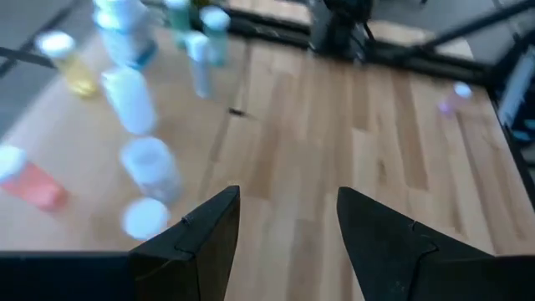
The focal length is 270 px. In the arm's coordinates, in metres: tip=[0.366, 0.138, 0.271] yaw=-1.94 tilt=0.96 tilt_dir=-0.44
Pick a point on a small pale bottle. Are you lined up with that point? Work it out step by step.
Small pale bottle: at (54, 42)
Going straight down, the gripper lands at: (255, 296)
Offset right in the picture ≈ -0.204 m
Offset up in the picture ≈ 0.178 m
Picture right, in the arm's axes = (cos(yaw), sin(yaw)) = (cos(-1.94), sin(-1.94)) = (-0.361, -0.933)
Picture up, in the arm's axes = (-sin(yaw), cos(yaw)) = (0.933, -0.361)
Move = offset right × picture right + offset up × picture up = -0.204 × (-0.361, -0.933) + 0.178 × (0.933, -0.361) = (0.240, 0.126) m
Target = tip + move = (0.366, 0.138) + (0.240, 0.126) = (0.606, 0.264) m
Distance to move = √(0.240² + 0.126²) = 0.271 m
Lined up (within 0.02 m)? 0.271 ≥ 0.02, so no
